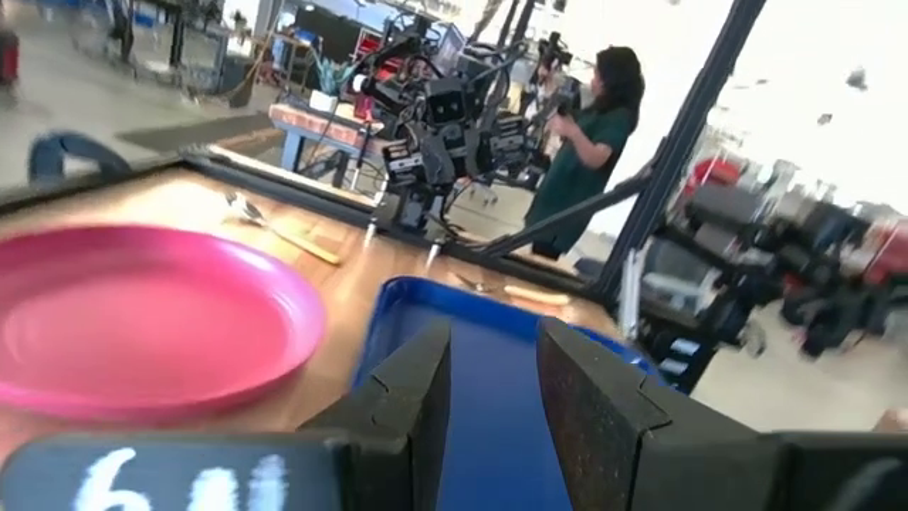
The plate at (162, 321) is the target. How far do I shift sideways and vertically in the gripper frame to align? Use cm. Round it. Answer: left by 26 / down by 12
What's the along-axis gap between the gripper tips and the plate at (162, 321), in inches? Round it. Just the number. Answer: 10
